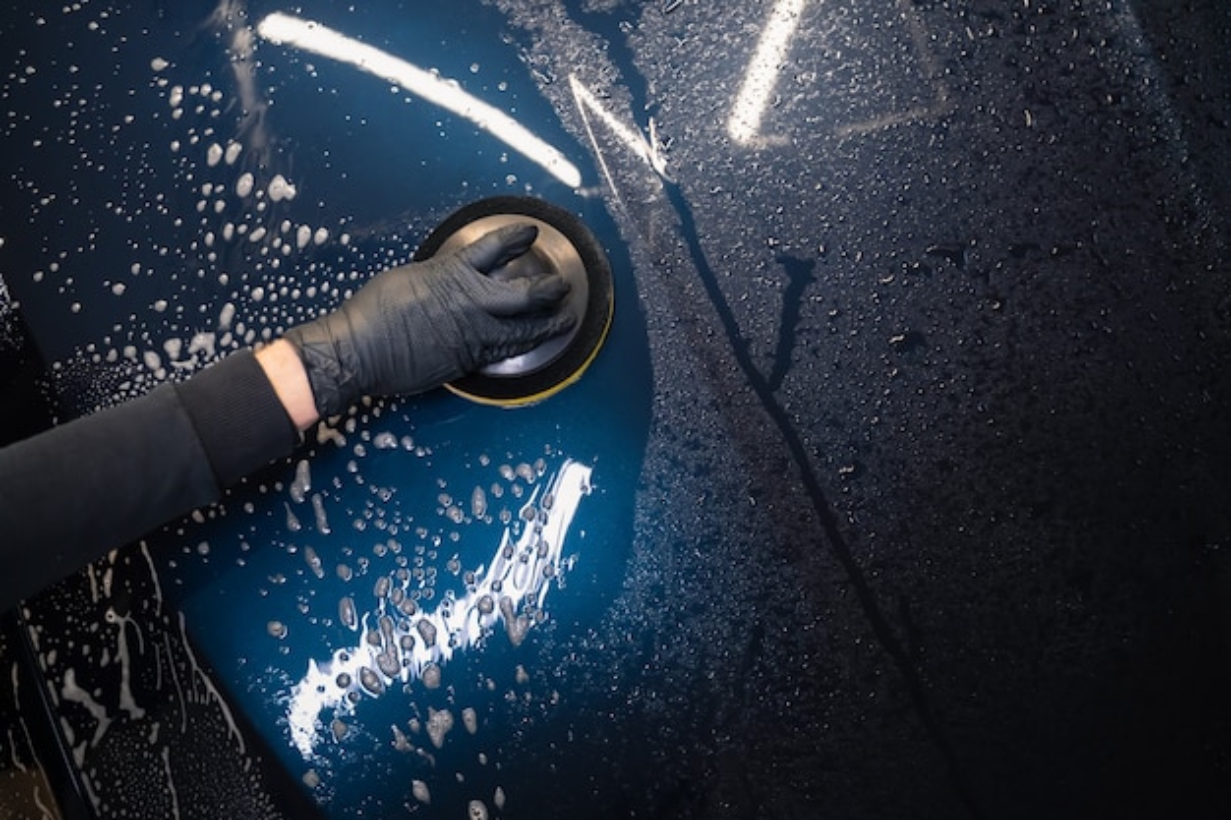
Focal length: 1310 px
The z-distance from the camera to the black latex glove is 873 millimeters.
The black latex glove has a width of 83 millimeters.
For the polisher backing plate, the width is 139 millimeters.
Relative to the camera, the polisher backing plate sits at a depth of 913 millimeters.
